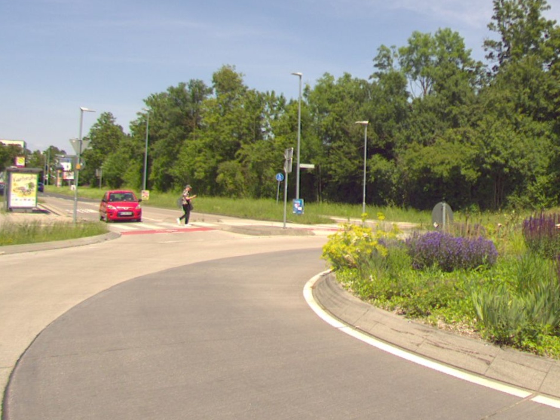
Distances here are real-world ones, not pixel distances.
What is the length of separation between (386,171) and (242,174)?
92.0 ft

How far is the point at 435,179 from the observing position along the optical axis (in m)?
37.3

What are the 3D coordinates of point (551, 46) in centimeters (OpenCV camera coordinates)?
(2226, -1300, 4560)

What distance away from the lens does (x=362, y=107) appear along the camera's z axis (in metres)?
49.0

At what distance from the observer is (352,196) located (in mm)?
49208

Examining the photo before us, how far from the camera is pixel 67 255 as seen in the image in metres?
16.6

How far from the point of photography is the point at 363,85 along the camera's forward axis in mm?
54078

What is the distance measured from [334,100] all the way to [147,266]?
40397 mm

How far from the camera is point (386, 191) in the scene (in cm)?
4295

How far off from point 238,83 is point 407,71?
26.9 meters

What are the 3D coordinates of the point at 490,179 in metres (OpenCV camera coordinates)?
(13.00, -1.79, 35.47)

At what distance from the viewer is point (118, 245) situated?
2067 cm

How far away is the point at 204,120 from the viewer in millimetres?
75395

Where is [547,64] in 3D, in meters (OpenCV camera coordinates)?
(20.88, -11.04, 43.61)

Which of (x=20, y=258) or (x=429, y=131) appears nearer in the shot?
(x=20, y=258)

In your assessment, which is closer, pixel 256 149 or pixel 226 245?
pixel 226 245

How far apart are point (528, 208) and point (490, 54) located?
70.6ft

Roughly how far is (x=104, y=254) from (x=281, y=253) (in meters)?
4.60

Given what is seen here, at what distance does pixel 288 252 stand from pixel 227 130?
5497cm

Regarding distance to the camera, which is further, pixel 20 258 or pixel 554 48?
pixel 554 48

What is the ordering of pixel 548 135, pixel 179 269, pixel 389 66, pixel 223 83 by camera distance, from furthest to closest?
1. pixel 223 83
2. pixel 389 66
3. pixel 548 135
4. pixel 179 269

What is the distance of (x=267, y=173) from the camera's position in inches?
2482

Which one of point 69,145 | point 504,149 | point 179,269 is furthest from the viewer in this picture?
point 504,149
